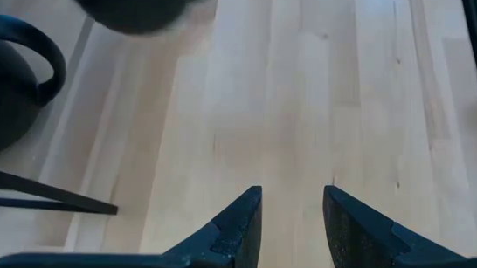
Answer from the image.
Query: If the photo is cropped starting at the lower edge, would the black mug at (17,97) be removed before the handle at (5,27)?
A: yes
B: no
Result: A
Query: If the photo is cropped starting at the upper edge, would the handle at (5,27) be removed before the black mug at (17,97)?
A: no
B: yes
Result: B
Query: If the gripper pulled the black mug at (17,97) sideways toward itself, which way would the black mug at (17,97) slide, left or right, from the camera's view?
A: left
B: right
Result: B
